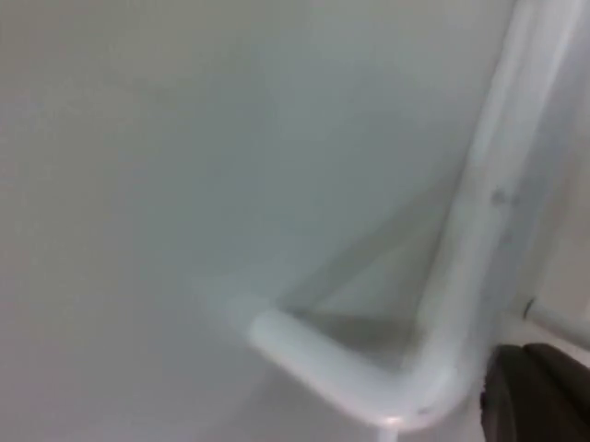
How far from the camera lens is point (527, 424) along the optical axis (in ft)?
0.284

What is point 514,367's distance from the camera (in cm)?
10.5

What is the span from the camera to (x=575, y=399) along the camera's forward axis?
0.308ft

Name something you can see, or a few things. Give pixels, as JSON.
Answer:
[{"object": "white bar handle", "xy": [369, 367]}]

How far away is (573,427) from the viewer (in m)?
0.085

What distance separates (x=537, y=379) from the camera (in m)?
0.100
